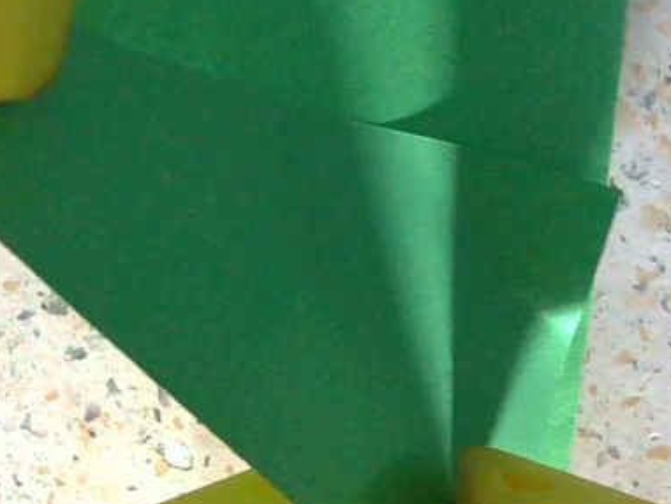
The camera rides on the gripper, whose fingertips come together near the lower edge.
**Question:** is it lined up with the green sheet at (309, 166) within 20 mm or not
Return a boolean.
**Answer:** False

**Question:** Along the approach axis only, how far from the fingertips to the green sheet?
**Answer:** 17 mm.

